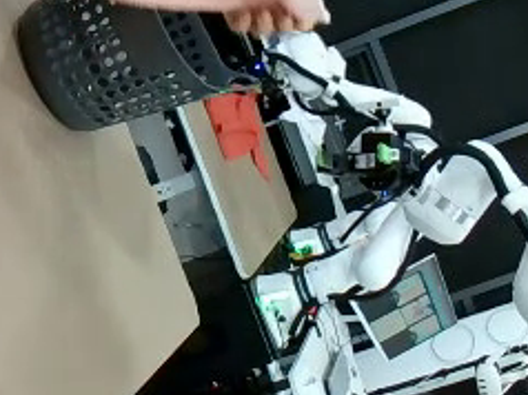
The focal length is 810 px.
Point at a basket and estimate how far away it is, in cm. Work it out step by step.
Position in the image: (109, 63)
Opposite edges: (28, 71), (204, 24)
Span in pixels = √((204 − 28)² + (71 − 24)²) = 182 px
Actual span ≈ 23.0 cm
Distance from the camera = focal length × actual span / span in pixels = 810 × 23.0 / 182 = 102.4 cm
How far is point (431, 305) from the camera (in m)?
3.212
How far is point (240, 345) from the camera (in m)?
2.125
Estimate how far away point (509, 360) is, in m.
2.984
